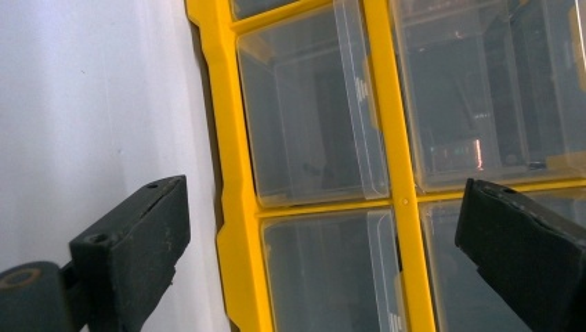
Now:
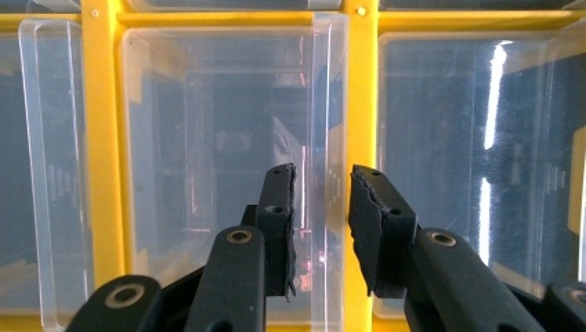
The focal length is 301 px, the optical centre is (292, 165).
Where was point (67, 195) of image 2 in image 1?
[364, 100]
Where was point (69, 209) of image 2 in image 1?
[367, 110]
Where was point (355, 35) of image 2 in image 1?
out of view
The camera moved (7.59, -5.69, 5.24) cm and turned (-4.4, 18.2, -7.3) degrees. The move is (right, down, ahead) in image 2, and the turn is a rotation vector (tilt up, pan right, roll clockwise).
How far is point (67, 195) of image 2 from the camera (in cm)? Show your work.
In image 1: (364, 100)
Lens distortion: small
With the camera's turn undone = (364, 100) rotated by (4.4, -18.2, 7.3) degrees = (277, 81)
Shift in x = 277 - 67 = 210 px
Pixels from centre = 277 - 292 = -15 px
Depth = (focal length * move right - pixels from centre * move ahead) / shift = (301 * 7.59 - (-15) * 5.24) / 210 = (2284.59 - (-78.6)) / 210 = 2363.19 / 210 = 11.3 cm
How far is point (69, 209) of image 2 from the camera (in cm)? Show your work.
In image 1: (367, 110)
Lens distortion: small
With the camera's turn undone = (367, 110) rotated by (4.4, -18.2, 7.3) degrees = (278, 92)
Shift in x = 278 - 69 = 209 px
Pixels from centre = 278 - 292 = -14 px
Depth = (focal length * move right - pixels from centre * move ahead) / shift = (301 * 7.59 - (-14) * 5.24) / 209 = (2284.59 - (-73.36)) / 209 = 2357.95 / 209 = 11.3 cm
